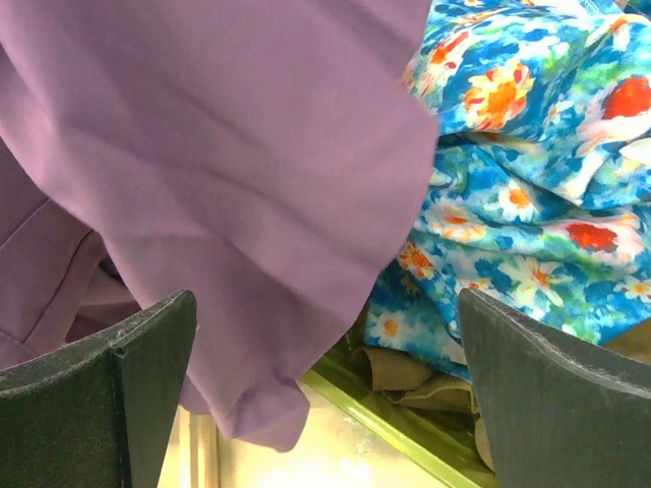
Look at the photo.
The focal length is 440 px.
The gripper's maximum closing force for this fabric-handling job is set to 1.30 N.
the depth at the blue floral cloth @ x=583, y=163? Use m. Format: JSON
Answer: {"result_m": 0.226}
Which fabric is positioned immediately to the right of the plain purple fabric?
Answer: A blue fabric with a floral pattern is immediately to the right of the purple fabric.
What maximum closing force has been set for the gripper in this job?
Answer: The maximum closing force is set to 1.30 N.
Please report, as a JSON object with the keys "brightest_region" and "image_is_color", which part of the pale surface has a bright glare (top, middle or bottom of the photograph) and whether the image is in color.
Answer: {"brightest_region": "bottom", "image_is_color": true}
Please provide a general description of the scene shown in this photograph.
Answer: The photograph shows a close view of several fabrics between two dark gripper fingers. A plain purple cloth hangs on the left, while a brightly patterned floral cloth and a brownish cloth lie on the right within a green-rimmed container. A pale surface is visible at the bottom.
